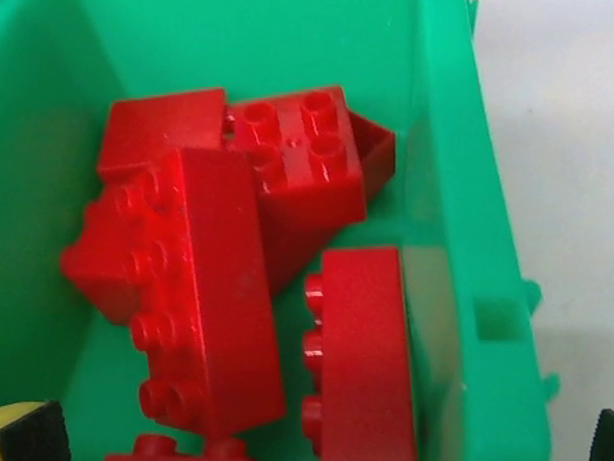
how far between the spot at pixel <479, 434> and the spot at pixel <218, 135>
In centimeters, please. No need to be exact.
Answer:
12 centimeters
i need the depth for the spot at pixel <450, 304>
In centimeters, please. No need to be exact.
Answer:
8 centimeters
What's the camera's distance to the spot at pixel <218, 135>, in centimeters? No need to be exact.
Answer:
16 centimeters
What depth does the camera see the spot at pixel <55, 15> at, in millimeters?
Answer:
157 millimeters
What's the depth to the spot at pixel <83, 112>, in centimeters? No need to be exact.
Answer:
17 centimeters
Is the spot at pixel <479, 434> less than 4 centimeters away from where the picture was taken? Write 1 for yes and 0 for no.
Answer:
0
